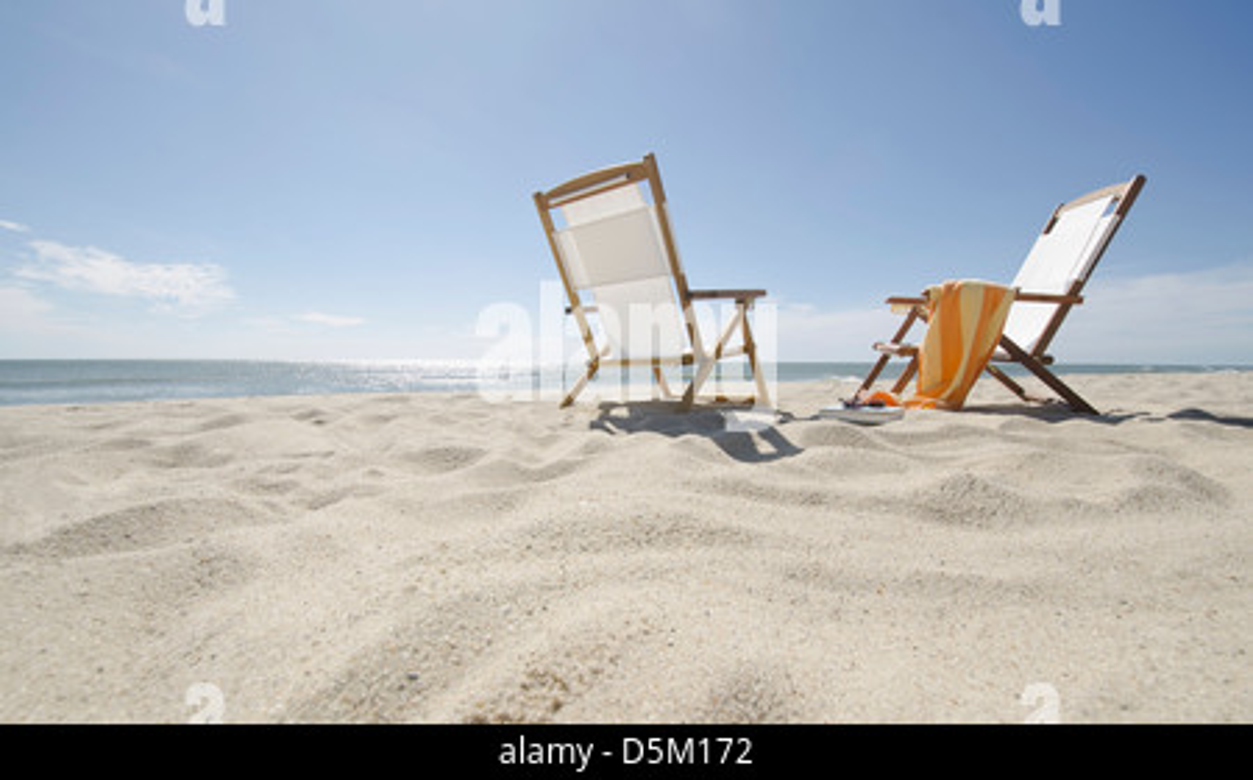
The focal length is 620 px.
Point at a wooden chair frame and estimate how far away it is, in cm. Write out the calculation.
Pixel: (1023, 296)
Edge pixels: (861, 388), (1145, 179)
Apparent size = sqrt((1145 - 861)**2 + (388 - 179)**2) = 353 px
Real size ~ 120.3 cm
Depth = focal length * real size / apparent size = 620 * 120.3 / 353 = 211.3 cm
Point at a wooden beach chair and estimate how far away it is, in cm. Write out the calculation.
Pixel: (1037, 293)
Edge pixels: (895, 391), (1143, 188)
Apparent size = sqrt((1143 - 895)**2 + (391 - 188)**2) = 320 px
Real size ~ 117.1 cm
Depth = focal length * real size / apparent size = 620 * 117.1 / 320 = 226.9 cm
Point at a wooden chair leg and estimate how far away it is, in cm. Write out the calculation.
Pixel: (755, 369)
Edge pixels: (744, 313), (769, 408)
Apparent size = sqrt((769 - 744)**2 + (408 - 313)**2) = 98 px
Real size ~ 36.7 cm
Depth = focal length * real size / apparent size = 620 * 36.7 / 98 = 232.2 cm
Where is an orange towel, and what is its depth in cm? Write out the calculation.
Pixel: (959, 341)
Edge pixels: (928, 408), (984, 282)
Apparent size = sqrt((984 - 928)**2 + (408 - 282)**2) = 138 px
Real size ~ 47.1 cm
Depth = focal length * real size / apparent size = 620 * 47.1 / 138 = 211.6 cm
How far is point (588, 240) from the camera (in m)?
2.234
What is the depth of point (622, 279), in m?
2.252
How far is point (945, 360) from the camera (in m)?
2.159
